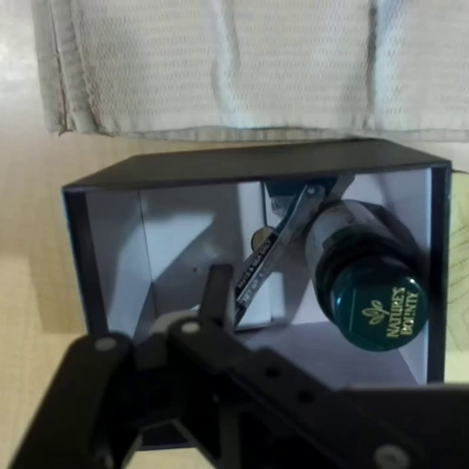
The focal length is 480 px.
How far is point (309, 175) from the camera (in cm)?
19.1
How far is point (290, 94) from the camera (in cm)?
26.9
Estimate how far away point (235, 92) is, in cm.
26.1
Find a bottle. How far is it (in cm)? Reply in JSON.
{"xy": [370, 292], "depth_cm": 19.6}
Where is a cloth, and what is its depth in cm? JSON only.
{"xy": [460, 70], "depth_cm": 27.1}
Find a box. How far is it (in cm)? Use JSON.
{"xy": [167, 210], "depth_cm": 29.1}
